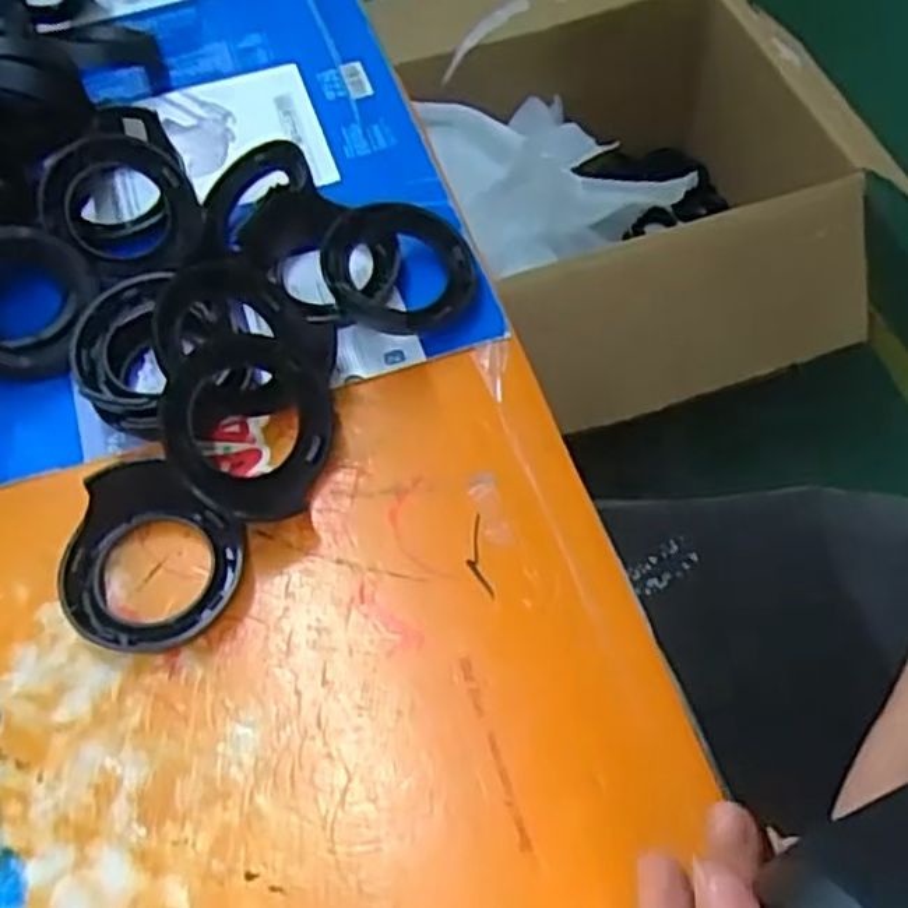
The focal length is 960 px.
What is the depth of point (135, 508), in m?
0.33
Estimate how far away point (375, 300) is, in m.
0.38
